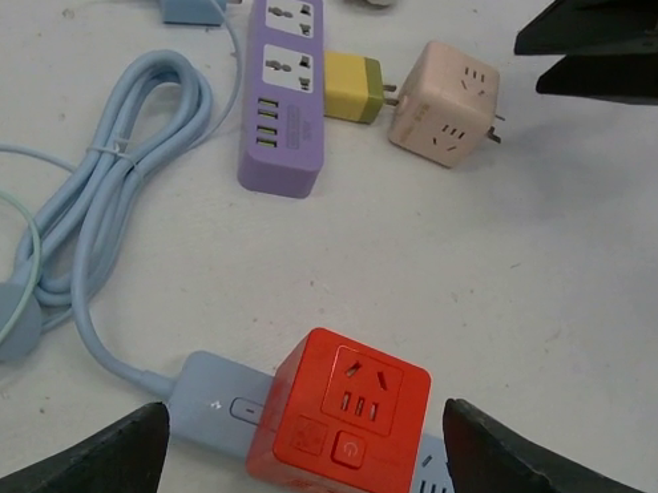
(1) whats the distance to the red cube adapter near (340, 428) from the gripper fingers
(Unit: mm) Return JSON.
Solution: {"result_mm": 63}
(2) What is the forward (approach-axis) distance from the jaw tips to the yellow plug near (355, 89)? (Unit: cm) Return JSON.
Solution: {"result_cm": 27.8}
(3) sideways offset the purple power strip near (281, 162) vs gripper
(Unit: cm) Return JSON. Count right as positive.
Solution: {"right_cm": -2.3}
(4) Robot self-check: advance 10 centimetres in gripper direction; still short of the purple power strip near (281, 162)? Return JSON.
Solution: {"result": true}
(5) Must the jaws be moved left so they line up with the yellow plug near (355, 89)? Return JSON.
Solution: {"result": false}
